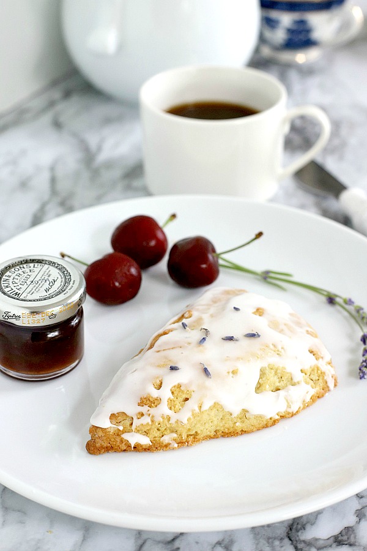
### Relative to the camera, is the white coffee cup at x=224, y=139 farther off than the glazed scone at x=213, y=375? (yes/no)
yes

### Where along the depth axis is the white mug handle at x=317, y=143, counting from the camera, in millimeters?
572mm

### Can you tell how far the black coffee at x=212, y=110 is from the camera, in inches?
23.3in

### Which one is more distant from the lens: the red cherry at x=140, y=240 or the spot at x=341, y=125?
the spot at x=341, y=125

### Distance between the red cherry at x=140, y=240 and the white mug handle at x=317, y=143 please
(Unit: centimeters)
14.3cm

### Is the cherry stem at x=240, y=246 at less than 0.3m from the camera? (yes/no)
no

